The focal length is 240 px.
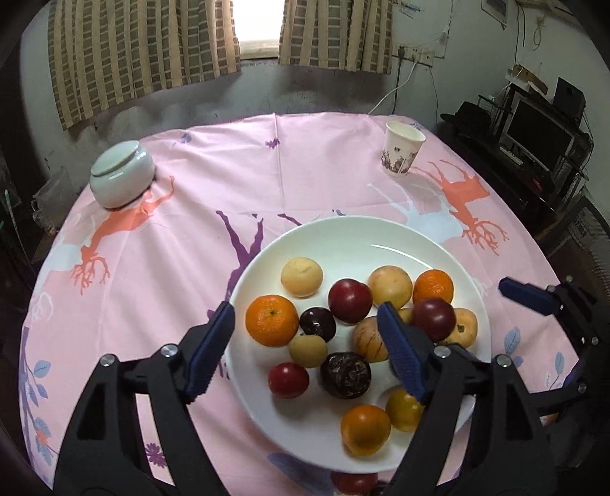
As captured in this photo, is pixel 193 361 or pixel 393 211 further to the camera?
pixel 393 211

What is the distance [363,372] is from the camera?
0.159 m

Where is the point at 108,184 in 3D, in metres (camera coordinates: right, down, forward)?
(-0.327, -0.096, 0.280)

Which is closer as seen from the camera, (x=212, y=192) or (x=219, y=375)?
(x=219, y=375)

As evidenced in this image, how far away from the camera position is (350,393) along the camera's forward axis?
0.492ft

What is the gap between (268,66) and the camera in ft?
2.500

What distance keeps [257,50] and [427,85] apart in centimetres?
84.6

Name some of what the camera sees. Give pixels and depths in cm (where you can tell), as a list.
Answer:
- pale lidded ceramic jar (122,174): 28.9 cm
- white plate (343,233): 26.0 cm
- patterned paper cup (400,149): 33.9 cm
- monitor (538,130)
- dark wrinkled fruit (345,375): 15.7 cm
- red fruit (355,483)

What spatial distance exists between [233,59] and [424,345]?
1.022 metres

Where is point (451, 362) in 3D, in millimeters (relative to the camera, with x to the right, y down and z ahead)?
(53, 43, 63)

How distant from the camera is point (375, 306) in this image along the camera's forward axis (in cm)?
21.6

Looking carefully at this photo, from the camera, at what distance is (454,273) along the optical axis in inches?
8.81

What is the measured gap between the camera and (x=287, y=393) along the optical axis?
147 millimetres

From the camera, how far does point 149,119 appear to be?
0.777 m

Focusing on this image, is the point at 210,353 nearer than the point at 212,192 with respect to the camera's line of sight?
Yes

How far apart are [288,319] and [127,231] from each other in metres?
0.285

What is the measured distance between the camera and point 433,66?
813mm

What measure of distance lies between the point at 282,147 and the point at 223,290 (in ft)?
0.992
